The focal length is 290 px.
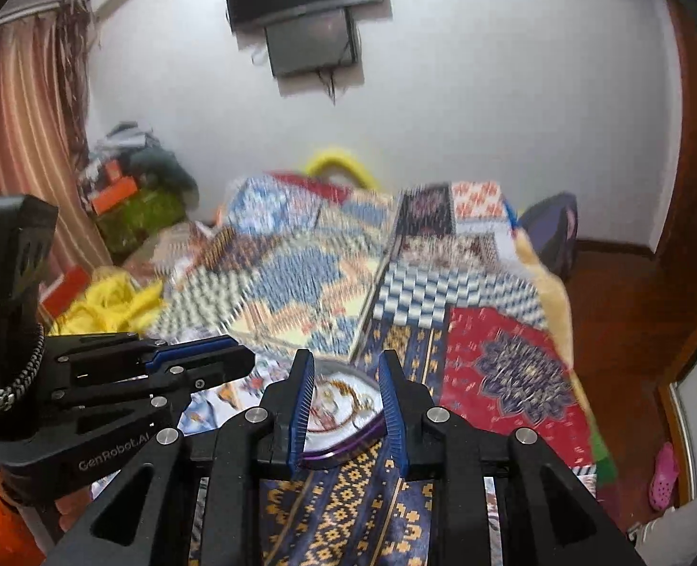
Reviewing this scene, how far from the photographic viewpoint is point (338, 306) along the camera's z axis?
352 mm

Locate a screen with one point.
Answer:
(303,0)

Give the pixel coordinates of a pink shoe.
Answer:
(663, 477)

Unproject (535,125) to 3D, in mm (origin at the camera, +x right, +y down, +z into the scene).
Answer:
(881, -742, 1035)

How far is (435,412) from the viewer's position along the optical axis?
7.9 cm

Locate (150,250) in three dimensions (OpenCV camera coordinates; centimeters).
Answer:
(-85.0, -14.4, 105.8)

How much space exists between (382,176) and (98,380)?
1436 mm

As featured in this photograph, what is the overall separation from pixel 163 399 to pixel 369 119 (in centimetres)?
139.6

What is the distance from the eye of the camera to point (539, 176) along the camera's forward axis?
1178 millimetres

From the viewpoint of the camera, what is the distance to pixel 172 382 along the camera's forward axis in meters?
0.107

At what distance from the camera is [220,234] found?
60.4cm

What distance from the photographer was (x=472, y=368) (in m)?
0.258

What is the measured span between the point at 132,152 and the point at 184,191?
448 mm

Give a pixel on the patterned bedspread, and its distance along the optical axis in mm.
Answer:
(495, 367), 253 mm

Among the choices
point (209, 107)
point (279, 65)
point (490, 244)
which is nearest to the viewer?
point (490, 244)

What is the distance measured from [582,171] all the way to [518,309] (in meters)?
1.366

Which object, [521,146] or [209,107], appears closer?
[521,146]

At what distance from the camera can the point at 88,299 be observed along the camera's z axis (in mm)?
516

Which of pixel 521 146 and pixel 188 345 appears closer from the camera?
pixel 188 345

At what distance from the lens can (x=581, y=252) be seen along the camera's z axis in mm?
1330
